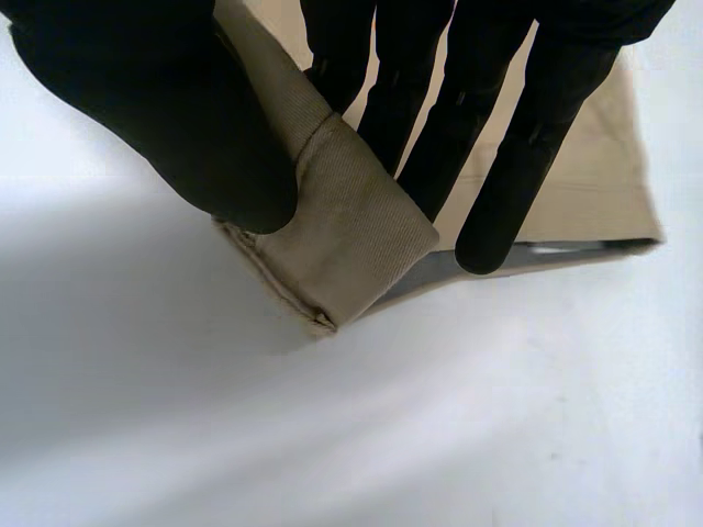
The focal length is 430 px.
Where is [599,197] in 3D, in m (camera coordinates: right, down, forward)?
(0.186, -0.046, 0.318)

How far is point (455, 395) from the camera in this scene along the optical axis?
9.35 inches

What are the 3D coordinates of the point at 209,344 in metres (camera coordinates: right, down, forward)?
(-0.061, 0.037, 0.192)

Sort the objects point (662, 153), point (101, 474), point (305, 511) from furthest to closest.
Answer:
point (662, 153), point (305, 511), point (101, 474)

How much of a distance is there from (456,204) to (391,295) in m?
0.075

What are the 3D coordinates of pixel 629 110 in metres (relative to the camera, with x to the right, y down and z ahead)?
(0.234, -0.124, 0.355)

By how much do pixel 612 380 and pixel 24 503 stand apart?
1.063ft

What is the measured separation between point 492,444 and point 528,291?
0.095m

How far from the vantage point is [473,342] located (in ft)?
0.818

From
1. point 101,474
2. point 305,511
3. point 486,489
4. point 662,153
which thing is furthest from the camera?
point 662,153

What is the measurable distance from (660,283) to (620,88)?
0.163m

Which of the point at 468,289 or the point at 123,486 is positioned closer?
the point at 123,486

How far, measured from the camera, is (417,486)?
219 mm

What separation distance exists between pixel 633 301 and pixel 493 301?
0.427 ft

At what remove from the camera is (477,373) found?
0.246 m

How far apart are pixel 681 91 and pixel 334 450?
0.442m

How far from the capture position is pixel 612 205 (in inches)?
12.67

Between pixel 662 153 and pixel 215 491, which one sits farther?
pixel 662 153

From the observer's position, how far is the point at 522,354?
0.859ft

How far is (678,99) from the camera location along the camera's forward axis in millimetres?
390

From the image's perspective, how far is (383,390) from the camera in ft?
0.726

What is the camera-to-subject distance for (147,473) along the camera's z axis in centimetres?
17.4

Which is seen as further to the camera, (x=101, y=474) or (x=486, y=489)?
(x=486, y=489)
